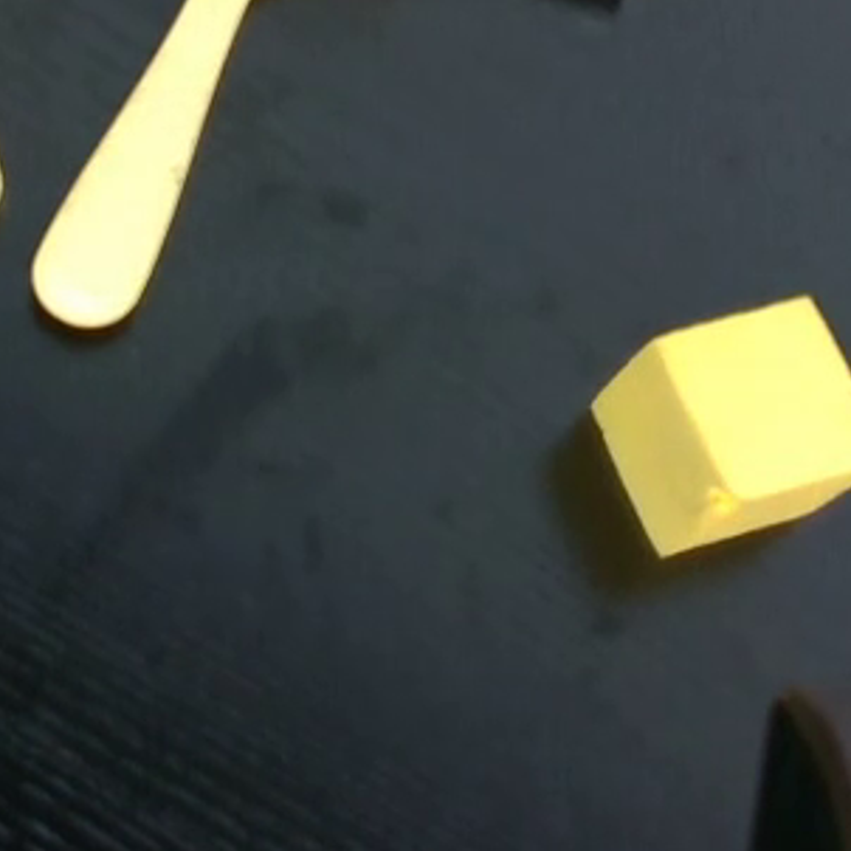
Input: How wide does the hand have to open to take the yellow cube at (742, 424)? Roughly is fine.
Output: To fit around the yellow cube at (742, 424), the fingers should spread 5 cm.
